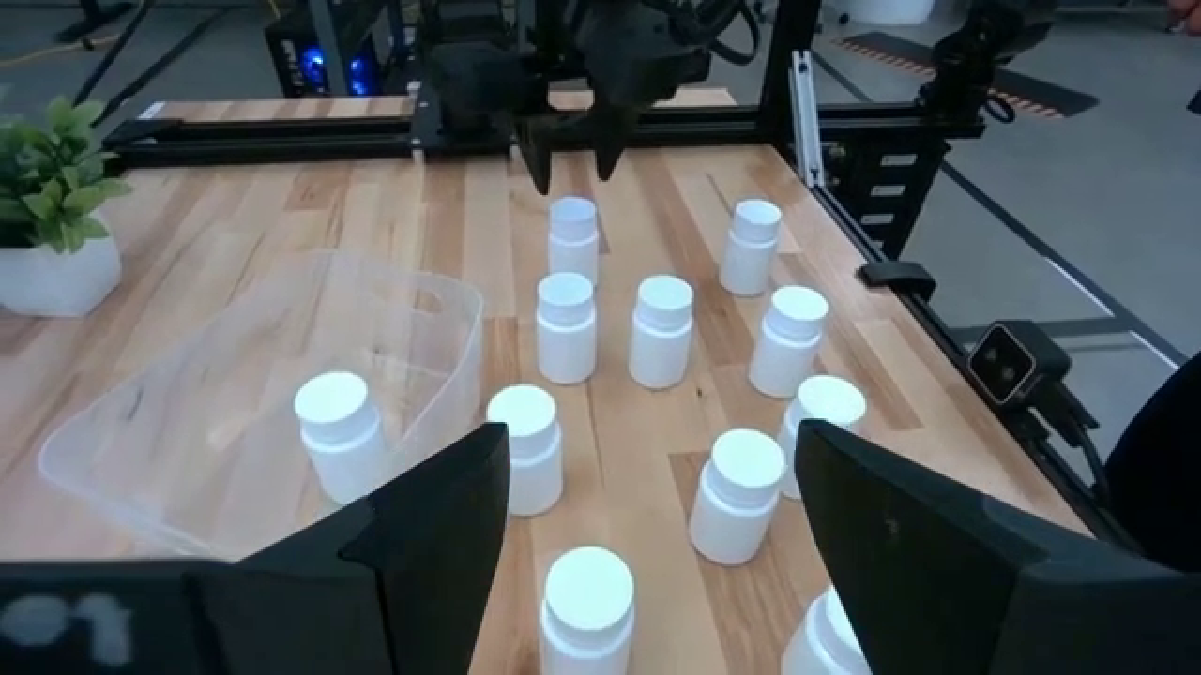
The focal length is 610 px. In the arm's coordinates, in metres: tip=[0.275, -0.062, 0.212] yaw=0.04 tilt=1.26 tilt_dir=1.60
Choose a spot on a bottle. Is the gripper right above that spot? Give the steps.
Bottle: at (661, 321)
Where the gripper would land: below the image
Error right in the image: about 0.031 m
Error up in the image: about 0.241 m
Image right, in the arm's axes = (cos(yaw), sin(yaw)) = (cos(0.04), sin(0.04)) = (0.999, 0.040)
Image up, in the arm's axes = (-sin(yaw), cos(yaw)) = (-0.040, 0.999)
Move = error right * image right + error up * image up = 0.031 * (0.999, 0.040) + 0.241 * (-0.040, 0.999) = (0.021, 0.242) m
Goal = tip + move = (0.275, -0.062) + (0.021, 0.242) = (0.296, 0.180) m
Length of the move = sqrt(0.021^2 + 0.242^2) = 0.243 m
Lined up (within 0.02 m)? 0.243 >= 0.02, so no
